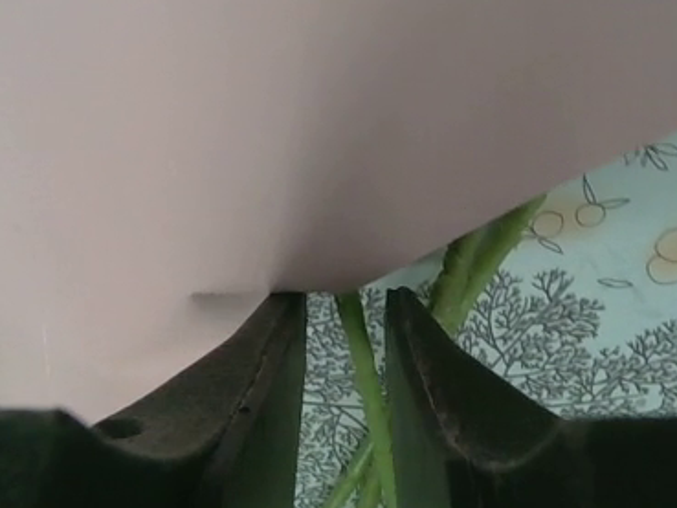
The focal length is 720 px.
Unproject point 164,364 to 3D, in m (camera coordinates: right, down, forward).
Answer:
(-0.041, 0.026, 0.173)

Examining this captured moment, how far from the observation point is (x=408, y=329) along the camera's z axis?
115mm

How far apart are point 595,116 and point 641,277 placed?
1.71 inches

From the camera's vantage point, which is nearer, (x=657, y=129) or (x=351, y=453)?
(x=657, y=129)

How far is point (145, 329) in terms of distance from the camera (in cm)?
16.8

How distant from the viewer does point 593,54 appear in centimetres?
12.9

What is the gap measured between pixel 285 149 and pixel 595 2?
0.06 meters

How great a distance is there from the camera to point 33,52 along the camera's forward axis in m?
0.13

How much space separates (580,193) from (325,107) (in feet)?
0.18

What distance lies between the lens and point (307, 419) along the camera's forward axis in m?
0.18

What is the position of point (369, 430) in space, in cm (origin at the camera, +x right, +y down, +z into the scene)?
(0.8, 4.4, 18.4)

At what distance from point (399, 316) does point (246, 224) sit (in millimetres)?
42

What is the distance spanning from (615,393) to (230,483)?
135 mm

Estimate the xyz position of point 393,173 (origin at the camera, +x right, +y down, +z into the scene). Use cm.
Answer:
(1.1, -1.6, 14.1)

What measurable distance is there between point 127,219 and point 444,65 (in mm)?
73

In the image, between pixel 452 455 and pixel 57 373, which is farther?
pixel 57 373

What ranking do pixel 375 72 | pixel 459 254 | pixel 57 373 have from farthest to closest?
pixel 57 373 → pixel 459 254 → pixel 375 72

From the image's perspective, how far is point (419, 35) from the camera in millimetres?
127

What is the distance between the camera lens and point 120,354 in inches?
6.78

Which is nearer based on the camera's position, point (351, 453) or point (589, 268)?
point (589, 268)

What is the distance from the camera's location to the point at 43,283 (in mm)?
161

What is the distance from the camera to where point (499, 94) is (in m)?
0.13

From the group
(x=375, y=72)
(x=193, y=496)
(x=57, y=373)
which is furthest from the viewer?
(x=57, y=373)
